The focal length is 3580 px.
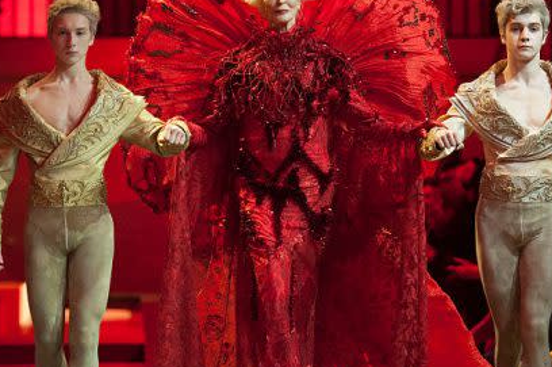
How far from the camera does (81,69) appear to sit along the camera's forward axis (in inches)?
503

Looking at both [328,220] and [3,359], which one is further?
[3,359]

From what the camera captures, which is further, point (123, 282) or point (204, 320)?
point (123, 282)

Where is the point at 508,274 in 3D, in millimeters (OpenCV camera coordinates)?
(870, 340, 13418)

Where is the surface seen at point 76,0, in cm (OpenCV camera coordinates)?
(-71, -65, 1269)

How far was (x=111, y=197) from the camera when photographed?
32.6m

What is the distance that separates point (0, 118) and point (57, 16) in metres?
0.43

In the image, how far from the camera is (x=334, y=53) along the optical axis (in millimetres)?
13788

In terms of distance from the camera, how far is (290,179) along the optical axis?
44.7ft

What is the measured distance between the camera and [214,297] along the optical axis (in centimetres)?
1421

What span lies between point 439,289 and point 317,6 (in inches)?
61.4

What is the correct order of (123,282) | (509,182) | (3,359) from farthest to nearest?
(123,282) > (3,359) > (509,182)

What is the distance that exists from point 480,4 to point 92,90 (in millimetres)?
24941

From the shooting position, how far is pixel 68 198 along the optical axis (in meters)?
12.5

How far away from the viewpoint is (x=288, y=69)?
1359 centimetres

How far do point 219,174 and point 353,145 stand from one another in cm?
55

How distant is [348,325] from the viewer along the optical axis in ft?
47.3

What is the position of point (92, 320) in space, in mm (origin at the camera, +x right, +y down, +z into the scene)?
(-641, 478, 12536)

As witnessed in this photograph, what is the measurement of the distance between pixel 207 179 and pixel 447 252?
212 inches

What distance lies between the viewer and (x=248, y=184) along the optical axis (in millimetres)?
13713

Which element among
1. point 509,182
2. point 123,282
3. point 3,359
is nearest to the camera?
point 509,182

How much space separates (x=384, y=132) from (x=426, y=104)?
43 centimetres

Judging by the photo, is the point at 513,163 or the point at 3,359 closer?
the point at 513,163
